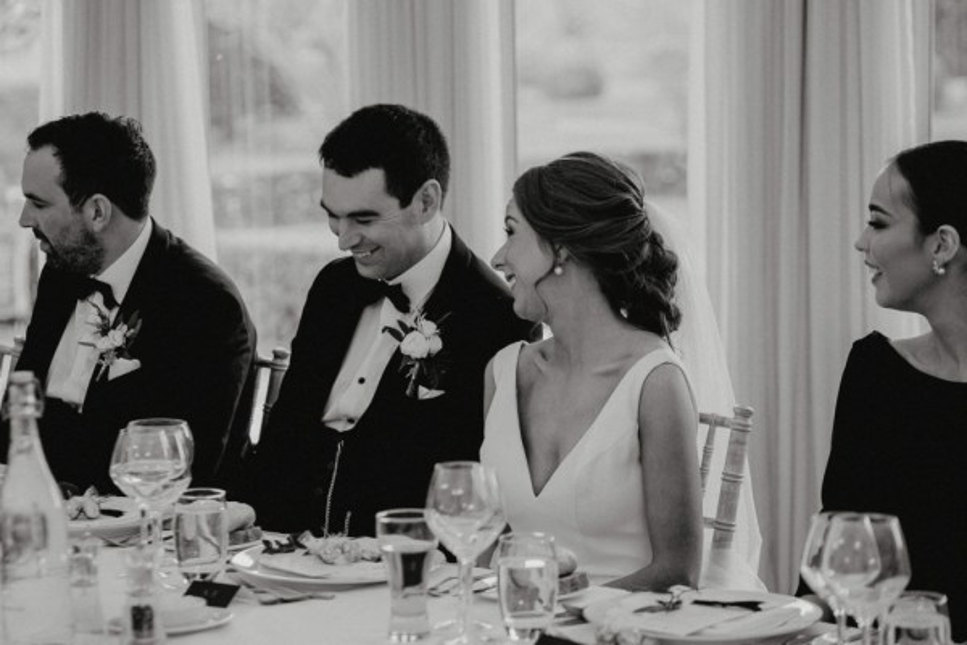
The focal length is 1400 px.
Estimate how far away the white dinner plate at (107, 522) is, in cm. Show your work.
Endpoints: (67, 521), (139, 521)
Real size ≈ 13.5 cm
Size in the image = 139 - 67 = 72 px
Distance from the camera = focal length · real size / size in the image = 1400 · 13.5 / 72 = 262.5 cm
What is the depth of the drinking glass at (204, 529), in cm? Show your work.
Endpoints: (198, 488), (203, 579)
Real size ≈ 14.2 cm
Size in the image = √((203 - 198)² + (579 - 488)²) = 91 px
Distance from the camera = focal length · real size / size in the image = 1400 · 14.2 / 91 = 218.5 cm
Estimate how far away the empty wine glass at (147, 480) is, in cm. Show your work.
Endpoints: (157, 418), (144, 545)
Real size ≈ 19.9 cm
Size in the image = √((157 - 144)² + (545 - 418)²) = 128 px
Distance from the camera = focal length · real size / size in the image = 1400 · 19.9 / 128 = 217.7 cm
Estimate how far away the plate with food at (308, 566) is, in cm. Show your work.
Endpoints: (229, 560), (386, 581)
Real size ≈ 25.7 cm
Size in the image = √((386 - 229)² + (581 - 560)²) = 158 px
Distance from the camera = focal length · real size / size in the image = 1400 · 25.7 / 158 = 227.7 cm
